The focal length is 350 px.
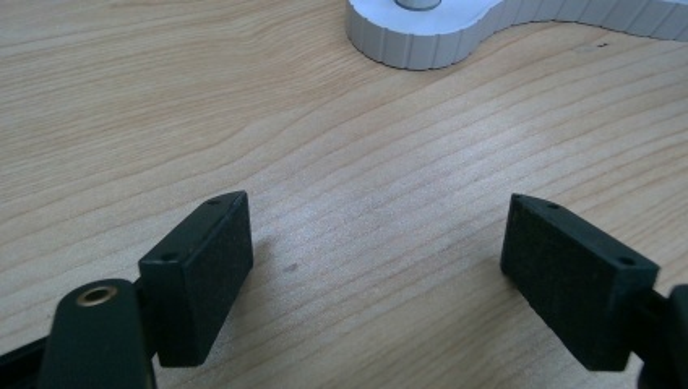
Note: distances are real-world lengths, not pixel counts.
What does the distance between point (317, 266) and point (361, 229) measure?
0.087ft

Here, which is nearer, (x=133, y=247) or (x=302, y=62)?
(x=133, y=247)

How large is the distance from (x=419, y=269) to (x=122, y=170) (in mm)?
146

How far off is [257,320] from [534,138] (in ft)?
0.55

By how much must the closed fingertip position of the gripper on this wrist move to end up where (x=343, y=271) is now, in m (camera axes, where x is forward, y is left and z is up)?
(0.036, 0.010, -0.025)

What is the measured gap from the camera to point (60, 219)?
0.500 ft

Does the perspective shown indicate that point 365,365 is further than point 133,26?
No

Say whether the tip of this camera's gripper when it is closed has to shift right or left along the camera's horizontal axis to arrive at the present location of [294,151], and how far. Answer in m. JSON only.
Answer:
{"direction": "left", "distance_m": 0.035}

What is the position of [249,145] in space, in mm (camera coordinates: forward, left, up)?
(180, 49, 25)

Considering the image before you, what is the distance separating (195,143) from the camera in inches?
7.05

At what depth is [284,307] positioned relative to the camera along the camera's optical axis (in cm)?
14.0

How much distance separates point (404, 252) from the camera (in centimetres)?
15.6

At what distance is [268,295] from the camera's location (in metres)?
0.14

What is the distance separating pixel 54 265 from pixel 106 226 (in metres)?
0.02

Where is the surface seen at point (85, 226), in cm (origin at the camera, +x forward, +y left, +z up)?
(15.2, 11.2, -1.4)

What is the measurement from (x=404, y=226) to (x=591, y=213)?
9.2 cm

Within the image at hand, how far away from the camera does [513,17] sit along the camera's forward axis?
22.5 cm

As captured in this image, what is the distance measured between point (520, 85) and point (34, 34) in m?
0.29

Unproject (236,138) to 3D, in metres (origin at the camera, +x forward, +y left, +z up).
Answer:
(0.181, 0.056, 0.029)

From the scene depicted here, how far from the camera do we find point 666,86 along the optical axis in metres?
0.21

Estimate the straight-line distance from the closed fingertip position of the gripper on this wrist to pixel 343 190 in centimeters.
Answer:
5.9

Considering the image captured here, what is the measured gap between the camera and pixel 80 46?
0.694 feet

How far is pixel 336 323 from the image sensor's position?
13.8cm

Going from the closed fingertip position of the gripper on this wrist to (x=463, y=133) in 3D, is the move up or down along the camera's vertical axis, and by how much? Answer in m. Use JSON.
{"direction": "up", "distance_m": 0.041}
